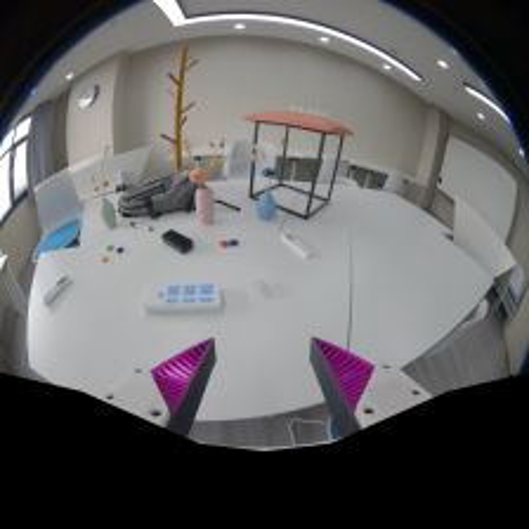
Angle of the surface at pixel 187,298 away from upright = 88°
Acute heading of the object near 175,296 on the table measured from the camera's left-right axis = 10°
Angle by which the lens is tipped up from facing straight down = 50°
